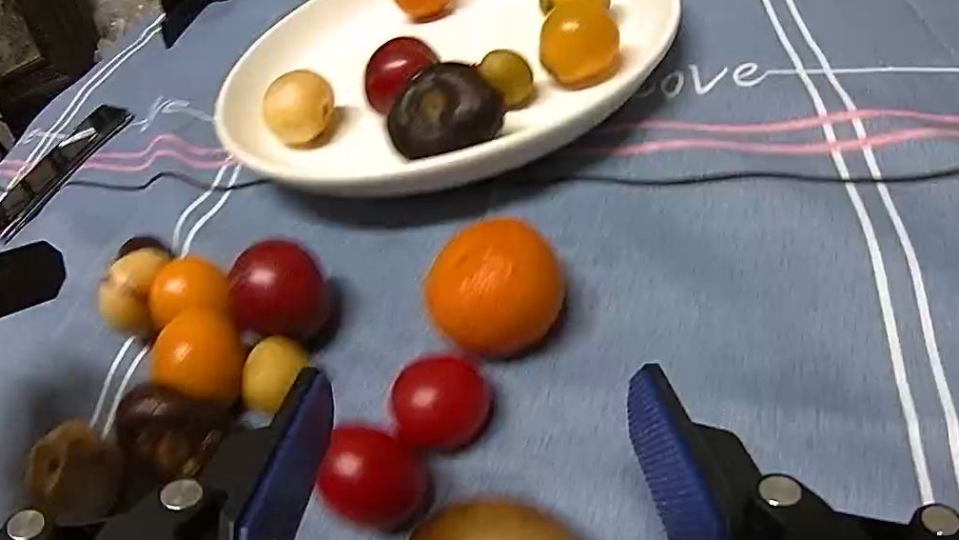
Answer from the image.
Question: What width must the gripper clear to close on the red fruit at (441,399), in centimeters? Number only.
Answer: 2.9

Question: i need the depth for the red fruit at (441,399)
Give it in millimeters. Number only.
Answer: 157

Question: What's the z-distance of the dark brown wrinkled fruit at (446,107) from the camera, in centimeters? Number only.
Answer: 21.9

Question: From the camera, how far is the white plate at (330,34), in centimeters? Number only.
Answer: 37.1

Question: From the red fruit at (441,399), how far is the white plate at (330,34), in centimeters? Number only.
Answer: 29.4

